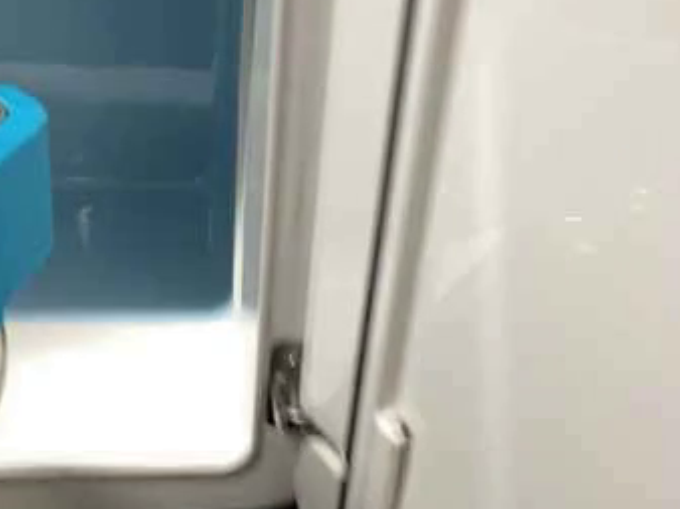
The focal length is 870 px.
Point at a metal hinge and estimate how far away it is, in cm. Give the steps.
Pixel: (286, 413)
Edges: (278, 344), (293, 433)
Size in the image = sqrt((293 - 278)^2 + (433 - 344)^2) = 90 px
Physical size ≈ 2.8 cm
Distance from the camera = focal length * physical size / size in the image = 870 * 2.8 / 90 = 27.1 cm
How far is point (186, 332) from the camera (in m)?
0.355
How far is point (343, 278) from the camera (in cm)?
23.4
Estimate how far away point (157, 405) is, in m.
0.318
